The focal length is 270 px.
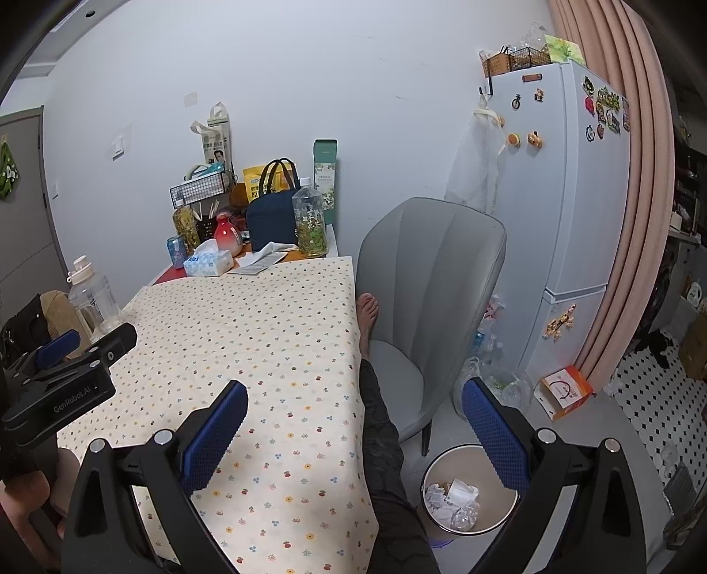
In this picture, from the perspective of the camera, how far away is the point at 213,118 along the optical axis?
82.2cm

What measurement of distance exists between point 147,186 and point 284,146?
71.1 centimetres

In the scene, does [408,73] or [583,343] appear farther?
[583,343]

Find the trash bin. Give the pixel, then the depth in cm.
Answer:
[467, 489], 60.6 cm

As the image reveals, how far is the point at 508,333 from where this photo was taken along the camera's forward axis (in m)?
1.110

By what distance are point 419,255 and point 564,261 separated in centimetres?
54.6

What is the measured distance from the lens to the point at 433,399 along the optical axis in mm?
613

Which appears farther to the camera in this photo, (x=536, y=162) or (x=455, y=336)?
(x=536, y=162)

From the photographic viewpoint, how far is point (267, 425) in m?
0.316

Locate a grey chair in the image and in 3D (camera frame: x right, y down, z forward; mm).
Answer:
(434, 273), at (216, -78, 699)

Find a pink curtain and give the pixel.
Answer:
(645,176)

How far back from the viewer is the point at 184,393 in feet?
1.178

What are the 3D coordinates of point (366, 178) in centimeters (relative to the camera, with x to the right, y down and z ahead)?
(5.8, -53.1, 107.0)

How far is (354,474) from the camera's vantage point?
26.5cm

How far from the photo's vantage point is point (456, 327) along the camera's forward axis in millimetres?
549

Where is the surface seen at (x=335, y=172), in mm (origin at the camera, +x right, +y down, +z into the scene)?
(-75, -547, 1044)

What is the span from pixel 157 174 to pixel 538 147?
5.250 feet

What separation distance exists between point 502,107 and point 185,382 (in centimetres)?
136.1

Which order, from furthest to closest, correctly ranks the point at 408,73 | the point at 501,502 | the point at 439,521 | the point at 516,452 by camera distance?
the point at 408,73 → the point at 439,521 → the point at 501,502 → the point at 516,452

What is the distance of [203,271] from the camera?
710 millimetres
